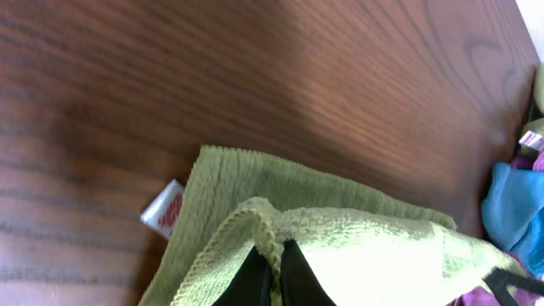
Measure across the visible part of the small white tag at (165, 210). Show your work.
Actual span ≈ 2.2 cm
Opposite edges: (153, 228), (183, 187)
Span in pixels = √((183 − 153)² + (228 − 187)²) = 51 px
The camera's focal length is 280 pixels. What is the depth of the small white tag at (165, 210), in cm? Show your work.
Distance = focal length × actual span ÷ span in pixels = 280 × 2.2 ÷ 51 = 12.1 cm
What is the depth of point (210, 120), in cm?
13.2
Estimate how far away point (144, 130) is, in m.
0.115
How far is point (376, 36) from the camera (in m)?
0.197
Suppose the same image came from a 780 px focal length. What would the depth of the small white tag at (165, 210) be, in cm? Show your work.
Distance = focal length × actual span ÷ span in pixels = 780 × 2.2 ÷ 51 = 33.6 cm
